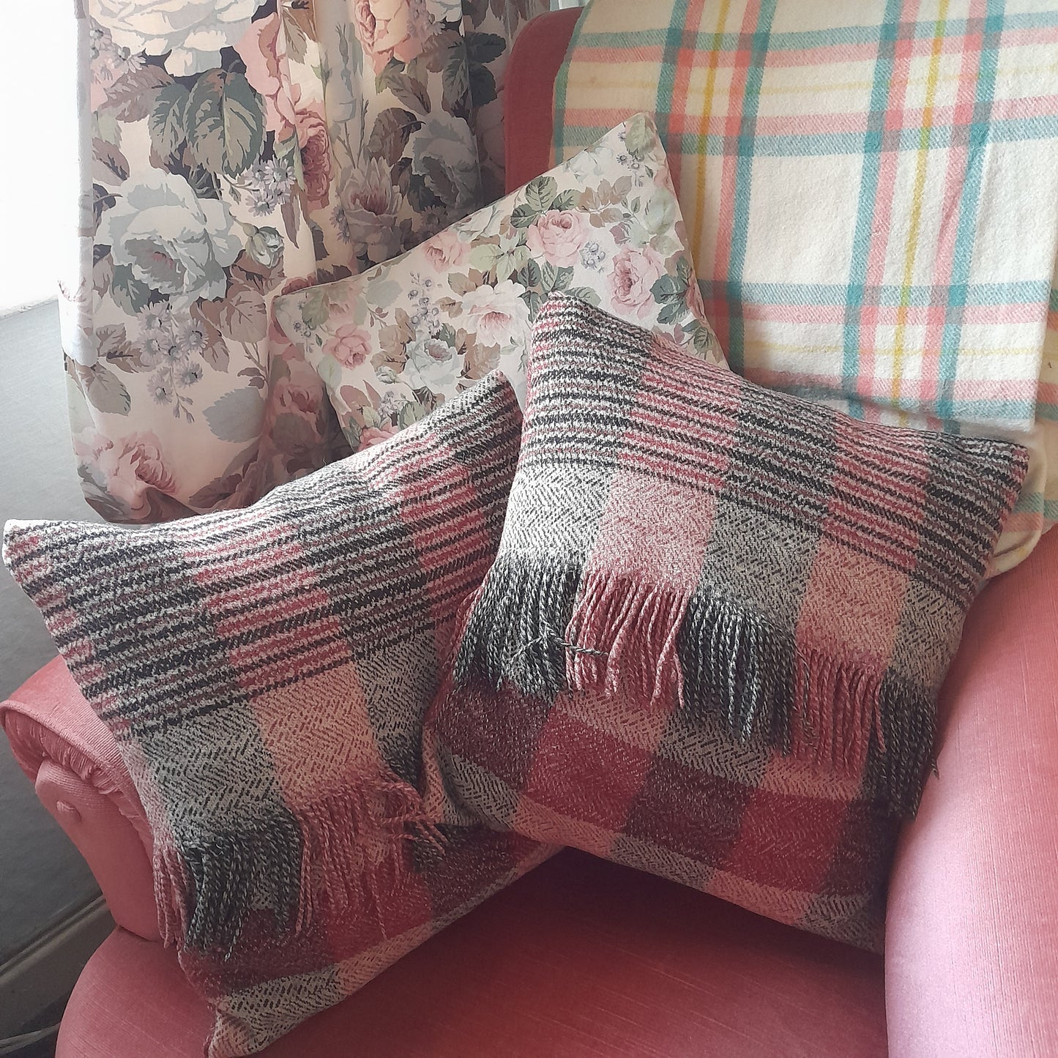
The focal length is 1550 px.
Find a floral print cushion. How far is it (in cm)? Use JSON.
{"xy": [504, 285], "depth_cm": 149.8}
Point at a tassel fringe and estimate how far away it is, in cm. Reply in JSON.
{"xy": [701, 672], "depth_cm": 117.9}
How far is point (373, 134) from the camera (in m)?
1.656
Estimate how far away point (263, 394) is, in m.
1.577
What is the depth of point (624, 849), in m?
1.246
